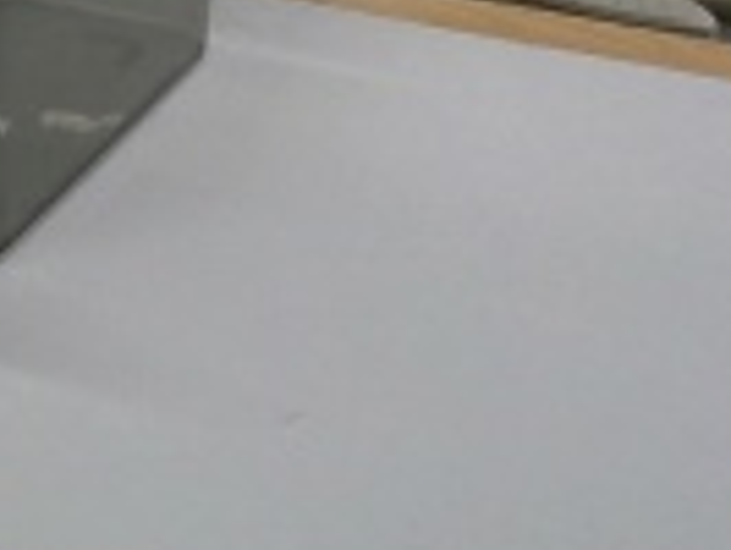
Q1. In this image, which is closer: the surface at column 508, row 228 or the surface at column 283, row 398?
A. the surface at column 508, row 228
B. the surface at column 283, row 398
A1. B

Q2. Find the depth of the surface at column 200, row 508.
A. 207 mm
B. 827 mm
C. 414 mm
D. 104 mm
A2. A

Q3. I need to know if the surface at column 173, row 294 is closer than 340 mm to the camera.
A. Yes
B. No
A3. A

